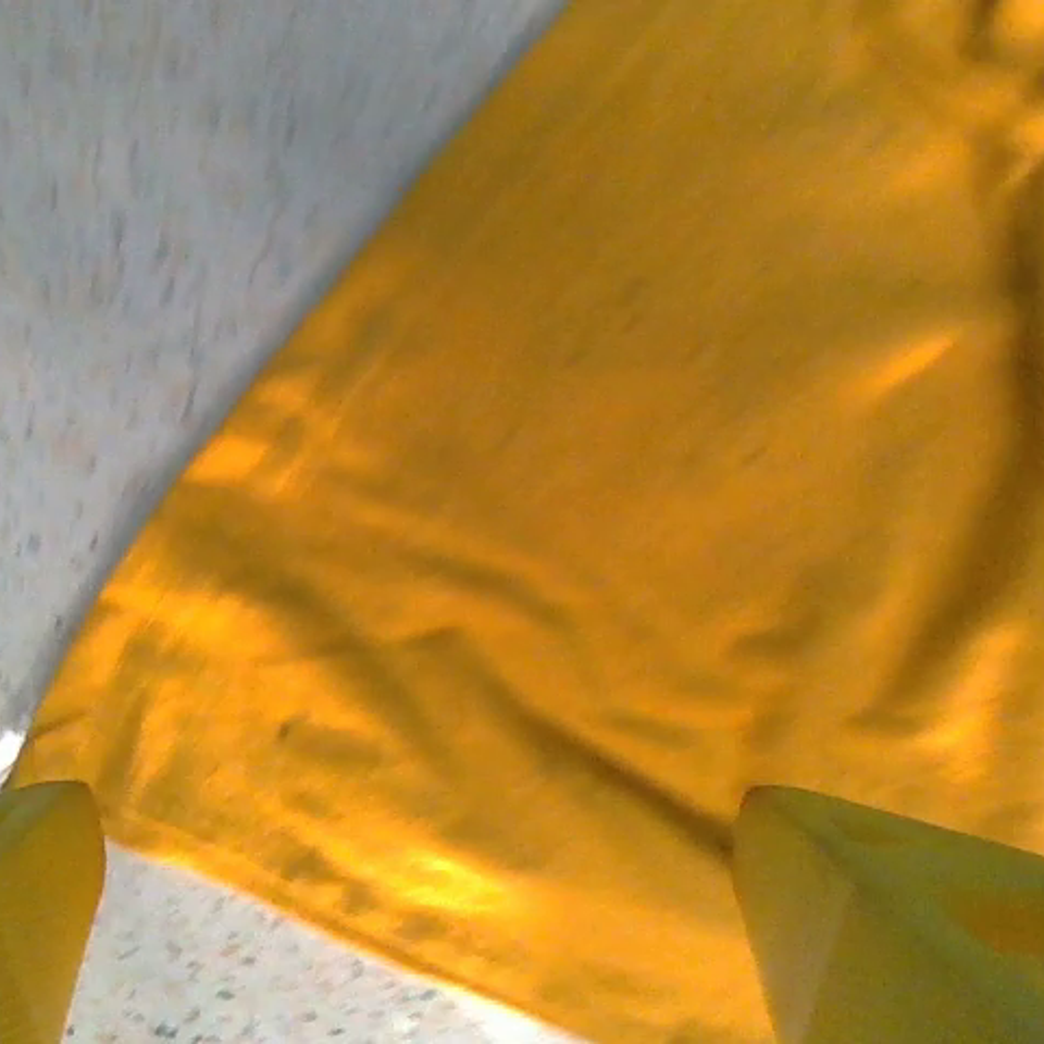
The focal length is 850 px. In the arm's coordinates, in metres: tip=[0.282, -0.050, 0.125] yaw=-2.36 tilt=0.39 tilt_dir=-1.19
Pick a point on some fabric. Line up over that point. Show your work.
Fabric: at (642, 501)
Going straight down, the gripper lands at: (341, 613)
Offset right in the image: about 0.074 m
Offset up in the image: about 0.026 m
Image right, in the arm's axes = (cos(yaw), sin(yaw)) = (cos(-2.36), sin(-2.36)) = (-0.710, -0.704)
Image up, in the arm's axes = (-sin(yaw), cos(yaw)) = (0.704, -0.710)
Move = offset right * image right + offset up * image up = 0.074 * (-0.710, -0.704) + 0.026 * (0.704, -0.710) = (-0.034, -0.071) m
Target = tip + move = (0.282, -0.050) + (-0.034, -0.071) = (0.248, -0.121) m
Distance to move = sqrt((-0.034)^2 + (-0.071)^2) = 0.079 m
Lined up already (within 0.02 m)? 0.079 >= 0.02, so no
